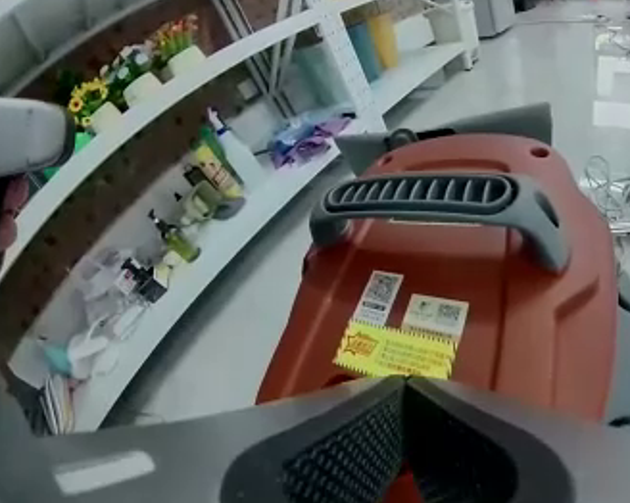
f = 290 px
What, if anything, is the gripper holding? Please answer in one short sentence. The gripper does not appear to be holding anything.
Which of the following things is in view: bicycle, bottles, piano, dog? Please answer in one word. Bottles
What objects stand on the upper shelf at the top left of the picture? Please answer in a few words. Potted flowers
How far does the surface at [415, 204] lie from the point of view of this shot? (Unit: cm) Roughly is fine. Number only. 12
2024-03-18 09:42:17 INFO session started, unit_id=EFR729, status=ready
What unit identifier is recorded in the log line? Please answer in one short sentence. The recorded unit identifier is EFR729.
Depth reading at the black handle near [442, 204]? (Unit: cm) Roughly is fine. Number only. 11
